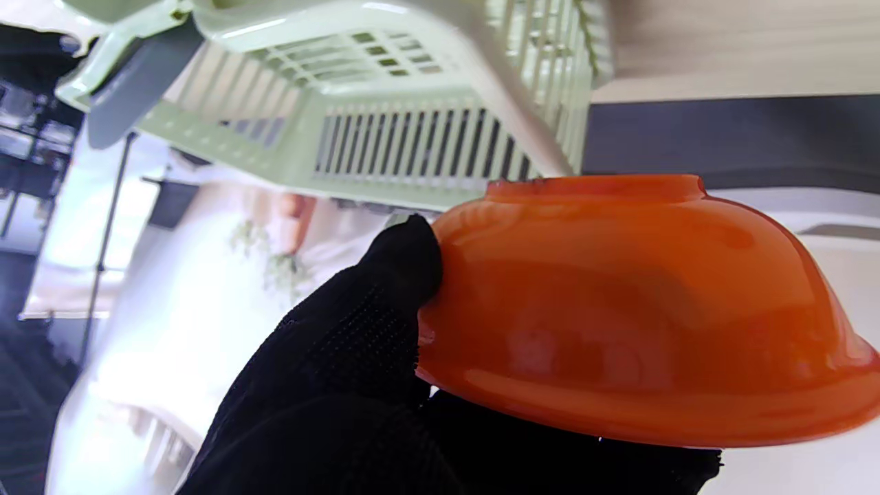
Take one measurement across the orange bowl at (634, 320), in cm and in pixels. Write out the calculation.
Physical size: about 6.7 cm
Edge pixels: (649, 175), (649, 442)
Apparent size = 442 - 175 = 267 px
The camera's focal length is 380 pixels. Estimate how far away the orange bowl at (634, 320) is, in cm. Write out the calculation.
Distance = focal length * physical size / apparent size = 380 * 6.7 / 267 = 9.5 cm
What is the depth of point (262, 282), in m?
0.844
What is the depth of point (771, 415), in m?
0.081
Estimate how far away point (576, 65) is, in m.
0.277
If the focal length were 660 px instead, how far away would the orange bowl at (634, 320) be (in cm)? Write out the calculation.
Distance = focal length * physical size / apparent size = 660 * 6.7 / 267 = 16.6 cm
